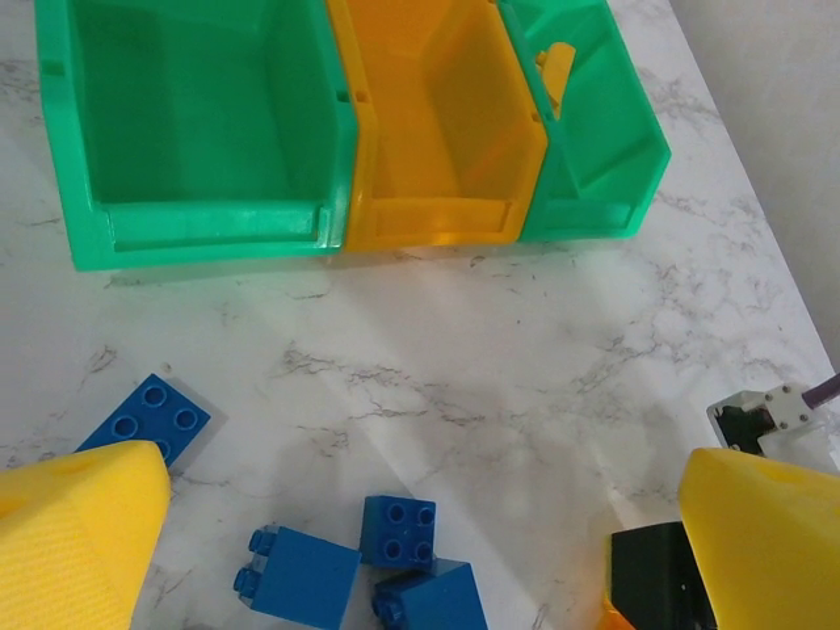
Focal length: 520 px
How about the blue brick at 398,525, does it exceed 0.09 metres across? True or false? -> false
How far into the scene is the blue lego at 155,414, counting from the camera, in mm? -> Looks like 214 millimetres.
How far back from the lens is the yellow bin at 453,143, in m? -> I'd estimate 0.359 metres.
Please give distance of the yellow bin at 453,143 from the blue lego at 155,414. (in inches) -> The distance is about 10.0 inches.
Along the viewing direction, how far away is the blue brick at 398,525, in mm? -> 244 millimetres or so.
